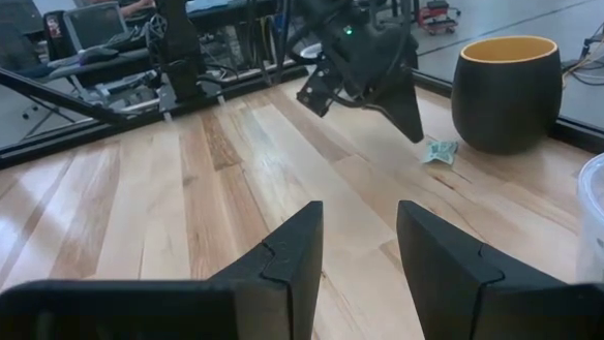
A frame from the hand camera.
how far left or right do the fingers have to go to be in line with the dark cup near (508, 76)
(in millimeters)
Right 154mm
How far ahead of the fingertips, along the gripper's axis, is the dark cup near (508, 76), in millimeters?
Roughly 217mm
